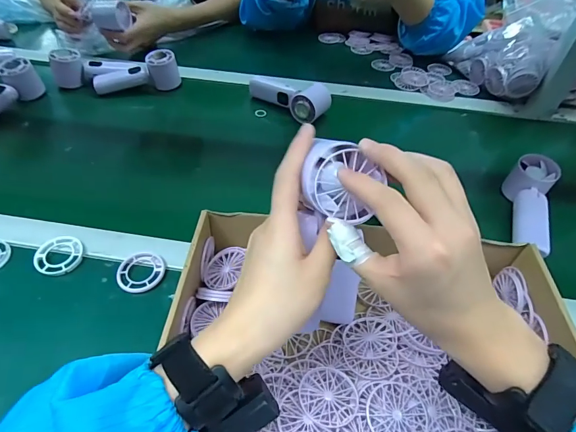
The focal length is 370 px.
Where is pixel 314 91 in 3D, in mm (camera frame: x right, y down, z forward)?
(46, -216, 651)

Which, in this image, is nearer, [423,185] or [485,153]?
[423,185]

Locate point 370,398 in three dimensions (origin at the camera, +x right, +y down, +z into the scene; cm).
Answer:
(7.1, 15.7, 32.2)

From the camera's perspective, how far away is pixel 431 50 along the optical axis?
31.48 inches

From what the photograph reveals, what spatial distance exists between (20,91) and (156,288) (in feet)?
1.812

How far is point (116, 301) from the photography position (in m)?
0.410

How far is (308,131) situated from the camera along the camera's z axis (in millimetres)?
270

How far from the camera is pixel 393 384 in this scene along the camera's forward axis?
334 millimetres

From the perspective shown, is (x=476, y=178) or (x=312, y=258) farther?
(x=476, y=178)

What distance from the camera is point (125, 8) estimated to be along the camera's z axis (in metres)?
0.754

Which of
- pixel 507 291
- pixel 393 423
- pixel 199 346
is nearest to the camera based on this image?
pixel 199 346

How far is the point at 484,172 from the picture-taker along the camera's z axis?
0.843 meters

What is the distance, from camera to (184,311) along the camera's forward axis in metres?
0.343

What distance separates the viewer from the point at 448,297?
0.219 meters

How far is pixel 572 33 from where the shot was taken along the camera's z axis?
612 mm

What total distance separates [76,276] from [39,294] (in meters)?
0.039

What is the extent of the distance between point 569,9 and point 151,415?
0.834 meters

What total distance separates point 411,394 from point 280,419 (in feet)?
0.386

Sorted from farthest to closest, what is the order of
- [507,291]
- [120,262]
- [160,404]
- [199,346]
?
[120,262], [507,291], [199,346], [160,404]

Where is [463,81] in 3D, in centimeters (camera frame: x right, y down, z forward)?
(36.2, -27.8, 77.8)

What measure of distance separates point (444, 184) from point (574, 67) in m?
0.606

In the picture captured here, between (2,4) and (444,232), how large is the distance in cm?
117.1

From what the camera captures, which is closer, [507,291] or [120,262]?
[507,291]
